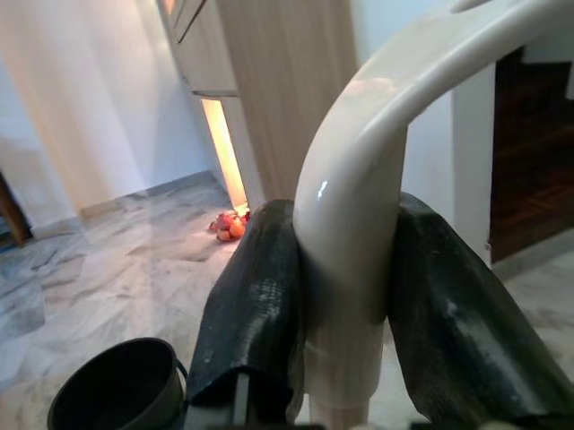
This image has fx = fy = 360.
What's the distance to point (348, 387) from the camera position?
9 cm
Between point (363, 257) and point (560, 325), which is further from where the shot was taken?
Point (560, 325)
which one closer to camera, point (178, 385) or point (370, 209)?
Point (370, 209)
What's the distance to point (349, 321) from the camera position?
8 cm
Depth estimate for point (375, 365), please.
10 cm
